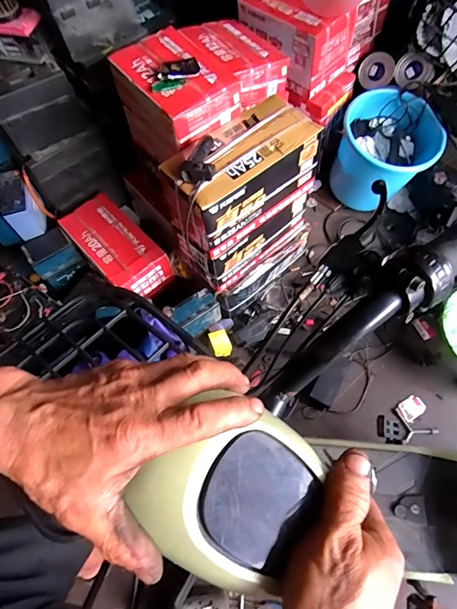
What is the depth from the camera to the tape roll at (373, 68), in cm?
144.8
